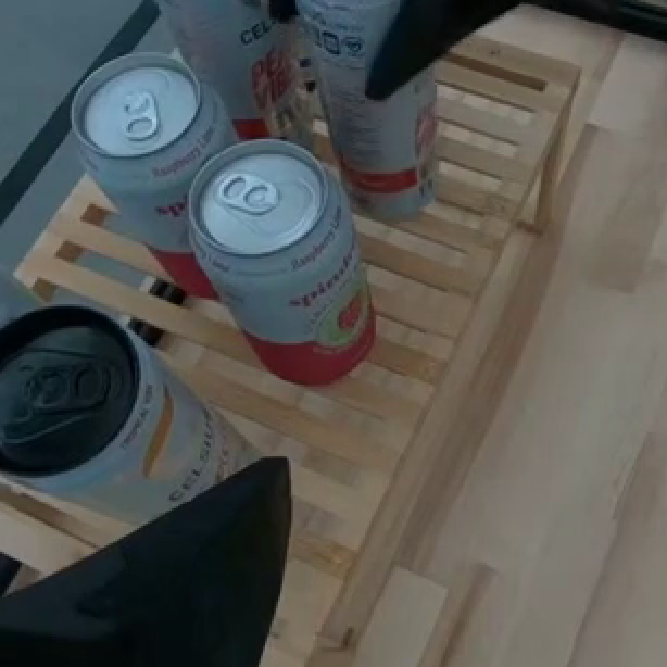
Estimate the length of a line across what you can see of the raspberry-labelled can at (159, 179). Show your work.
Actual size ≈ 6.0 cm
Edges: (116, 207), (234, 133)
Size in pixels = sqrt((234 - 116)^2 + (207 - 133)^2) = 139 px
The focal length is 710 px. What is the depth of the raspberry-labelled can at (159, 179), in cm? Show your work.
Distance = focal length * actual size / size in pixels = 710 * 6.0 / 139 = 30.6 cm
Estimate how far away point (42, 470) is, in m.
0.202
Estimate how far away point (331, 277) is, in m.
0.284
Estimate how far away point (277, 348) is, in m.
0.319
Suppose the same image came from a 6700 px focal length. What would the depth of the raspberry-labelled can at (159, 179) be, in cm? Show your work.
Distance = focal length * actual size / size in pixels = 6700 * 6.0 / 139 = 289.2 cm
